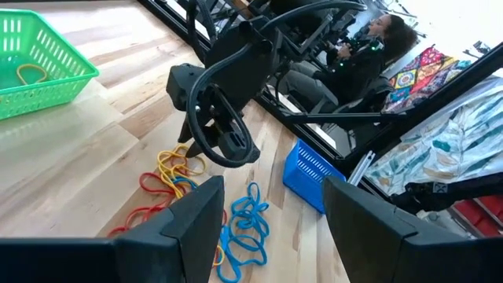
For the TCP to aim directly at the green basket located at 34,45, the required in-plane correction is 29.4 centimetres to the left and 6.3 centimetres up.
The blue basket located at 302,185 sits 42.5 centimetres from the gripper's fingertips.
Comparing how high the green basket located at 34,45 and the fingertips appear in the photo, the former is higher.
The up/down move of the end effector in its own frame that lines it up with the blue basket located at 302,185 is 20.2 centimetres down.
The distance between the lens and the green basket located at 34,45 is 32.5 centimetres.
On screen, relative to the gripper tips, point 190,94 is higher.
